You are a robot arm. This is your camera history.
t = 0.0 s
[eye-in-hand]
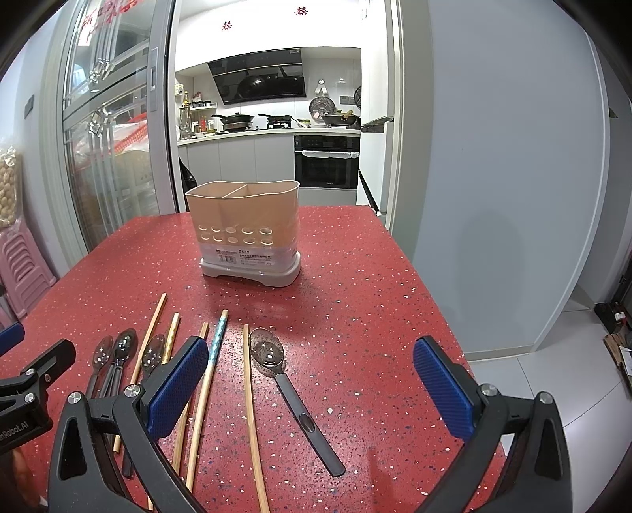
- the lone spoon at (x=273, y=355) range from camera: 23 cm
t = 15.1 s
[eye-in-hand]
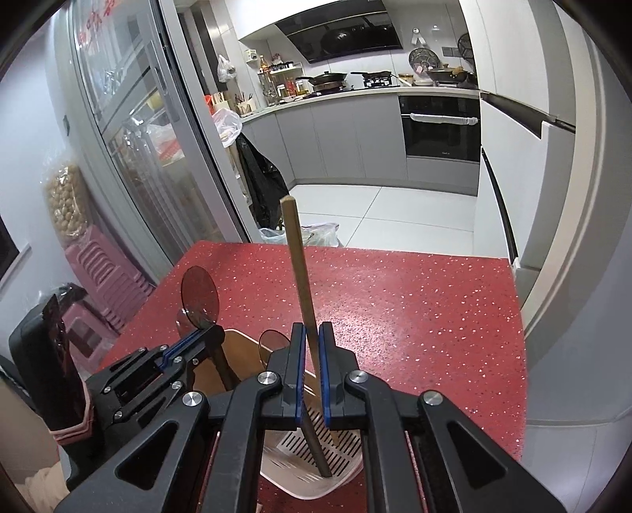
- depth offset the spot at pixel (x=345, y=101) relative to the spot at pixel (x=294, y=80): -36 cm
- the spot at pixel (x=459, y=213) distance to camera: 133 cm
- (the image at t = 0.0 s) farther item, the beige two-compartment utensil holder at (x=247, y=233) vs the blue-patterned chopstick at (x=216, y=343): The beige two-compartment utensil holder
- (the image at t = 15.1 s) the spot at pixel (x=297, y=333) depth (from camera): 11 cm
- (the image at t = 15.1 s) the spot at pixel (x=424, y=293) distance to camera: 34 cm
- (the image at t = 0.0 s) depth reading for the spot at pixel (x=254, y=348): 24 cm
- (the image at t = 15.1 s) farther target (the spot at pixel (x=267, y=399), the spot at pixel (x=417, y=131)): The spot at pixel (x=417, y=131)
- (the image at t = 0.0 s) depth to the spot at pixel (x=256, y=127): 198 cm
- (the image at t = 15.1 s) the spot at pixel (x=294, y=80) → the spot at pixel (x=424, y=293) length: 234 cm
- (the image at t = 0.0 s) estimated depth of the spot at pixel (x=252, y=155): 188 cm
